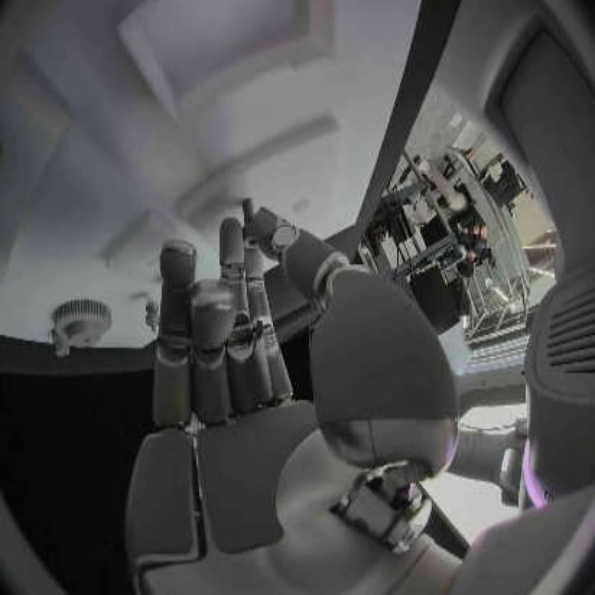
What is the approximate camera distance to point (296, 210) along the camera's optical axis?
16.8 centimetres

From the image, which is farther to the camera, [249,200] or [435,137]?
[435,137]

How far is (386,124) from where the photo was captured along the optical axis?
12.1cm

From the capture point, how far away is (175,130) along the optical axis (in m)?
0.068

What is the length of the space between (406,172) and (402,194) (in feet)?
3.058

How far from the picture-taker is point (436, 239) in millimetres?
1132

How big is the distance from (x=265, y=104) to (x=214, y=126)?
27mm

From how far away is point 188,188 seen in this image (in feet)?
0.323

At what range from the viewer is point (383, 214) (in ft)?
3.372

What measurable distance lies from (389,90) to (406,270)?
108.4 centimetres

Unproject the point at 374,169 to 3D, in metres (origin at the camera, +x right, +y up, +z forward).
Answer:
(0.080, 0.106, 0.175)

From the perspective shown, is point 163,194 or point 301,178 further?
point 301,178

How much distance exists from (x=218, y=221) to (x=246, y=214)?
0.028 metres

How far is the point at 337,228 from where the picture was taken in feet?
0.828

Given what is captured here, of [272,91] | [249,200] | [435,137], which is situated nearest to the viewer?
[272,91]

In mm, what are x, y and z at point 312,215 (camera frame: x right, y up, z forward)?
(16, 67, 192)

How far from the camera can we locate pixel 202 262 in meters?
0.168

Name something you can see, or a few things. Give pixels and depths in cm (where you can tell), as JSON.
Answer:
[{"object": "board", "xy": [171, 119], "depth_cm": 6.2}, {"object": "gear", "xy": [80, 325]}]
